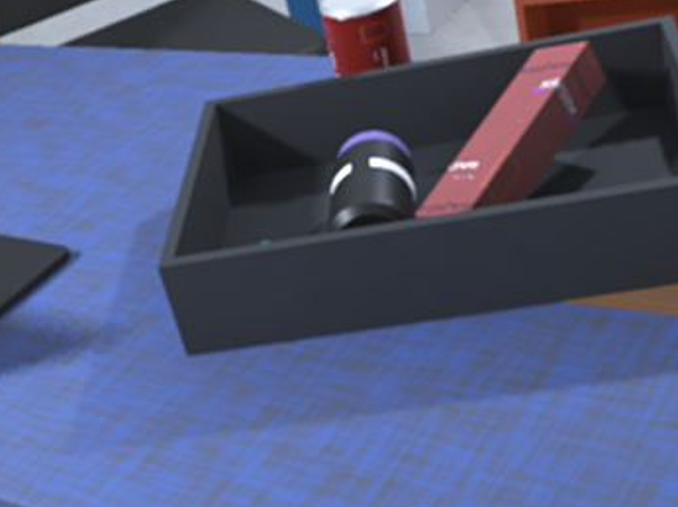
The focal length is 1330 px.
the box located at (520, 132) range from camera:
37.5 inches
nearer the camera, the spot at pixel (649, 91) or the spot at pixel (128, 69):
The spot at pixel (649, 91)
depth at the spot at pixel (582, 230):
34.0 inches
the spot at pixel (430, 145) distance from viewpoint:
43.9 inches
the spot at pixel (559, 20) → the box located at (520, 132) length:
77.9 inches
